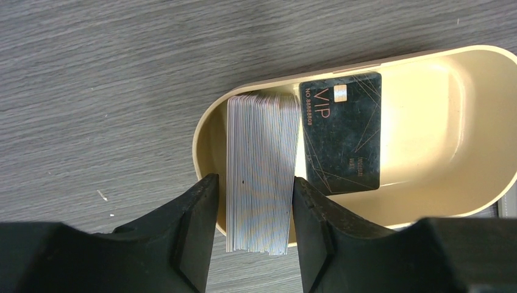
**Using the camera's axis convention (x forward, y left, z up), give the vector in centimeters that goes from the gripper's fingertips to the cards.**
(-1.4, -0.5, 1.5)

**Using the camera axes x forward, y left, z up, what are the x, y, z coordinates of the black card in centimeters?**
(18.3, -5.8, 1.2)

